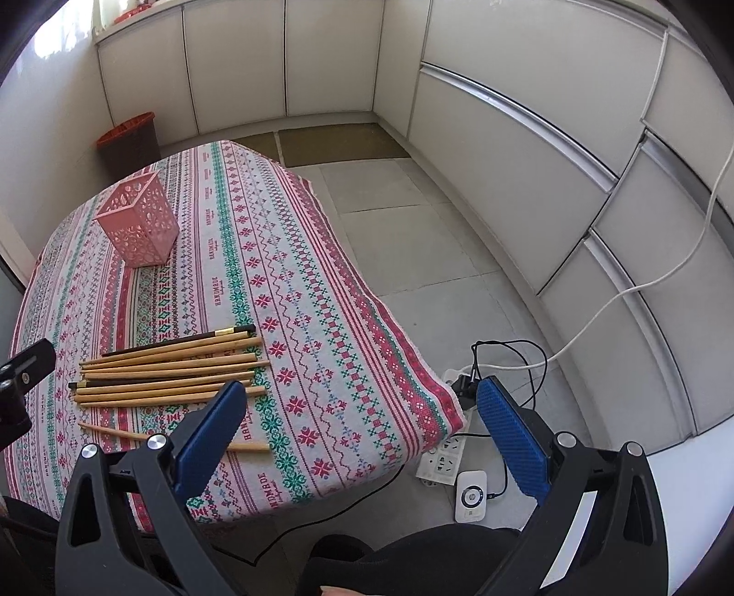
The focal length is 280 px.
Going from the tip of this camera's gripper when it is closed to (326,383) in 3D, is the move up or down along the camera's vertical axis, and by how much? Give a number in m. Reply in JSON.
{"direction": "down", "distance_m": 0.032}

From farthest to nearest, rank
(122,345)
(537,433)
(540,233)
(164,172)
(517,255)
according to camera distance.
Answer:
(517,255)
(540,233)
(164,172)
(122,345)
(537,433)

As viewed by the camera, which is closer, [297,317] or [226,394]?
[226,394]

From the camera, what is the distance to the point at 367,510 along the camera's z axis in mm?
370

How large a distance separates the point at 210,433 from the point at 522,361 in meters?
0.625

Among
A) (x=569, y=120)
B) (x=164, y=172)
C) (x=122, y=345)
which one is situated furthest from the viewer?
(x=164, y=172)

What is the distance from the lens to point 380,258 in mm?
676

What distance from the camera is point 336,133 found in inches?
43.10

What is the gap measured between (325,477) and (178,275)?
0.274 metres

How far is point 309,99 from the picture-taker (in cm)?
98.1

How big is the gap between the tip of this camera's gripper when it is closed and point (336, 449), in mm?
111

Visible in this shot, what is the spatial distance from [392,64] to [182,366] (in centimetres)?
117.7

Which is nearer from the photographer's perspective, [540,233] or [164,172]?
[164,172]

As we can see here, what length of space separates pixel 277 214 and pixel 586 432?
0.754 metres

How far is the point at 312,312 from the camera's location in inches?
10.69

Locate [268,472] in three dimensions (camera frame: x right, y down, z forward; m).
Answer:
(-0.074, 0.134, 0.187)

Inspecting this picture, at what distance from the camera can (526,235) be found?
0.530 metres

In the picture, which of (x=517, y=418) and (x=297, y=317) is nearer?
(x=517, y=418)

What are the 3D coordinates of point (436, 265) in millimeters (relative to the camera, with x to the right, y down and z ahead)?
(183, -94, 680)

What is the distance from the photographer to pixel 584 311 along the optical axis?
41.3cm

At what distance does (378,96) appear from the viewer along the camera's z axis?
1.009 metres

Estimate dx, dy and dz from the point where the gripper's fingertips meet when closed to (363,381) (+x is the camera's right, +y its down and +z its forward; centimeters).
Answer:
(0.0, 3.0, 10.6)

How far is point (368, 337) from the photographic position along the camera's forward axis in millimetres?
261

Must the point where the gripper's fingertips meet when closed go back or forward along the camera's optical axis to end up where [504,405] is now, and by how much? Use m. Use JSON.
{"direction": "back", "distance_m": 0.045}

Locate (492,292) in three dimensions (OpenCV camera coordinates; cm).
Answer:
(32.0, -2.7, 64.7)

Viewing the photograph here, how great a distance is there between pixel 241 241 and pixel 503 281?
0.628 m

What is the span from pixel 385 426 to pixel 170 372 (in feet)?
0.671
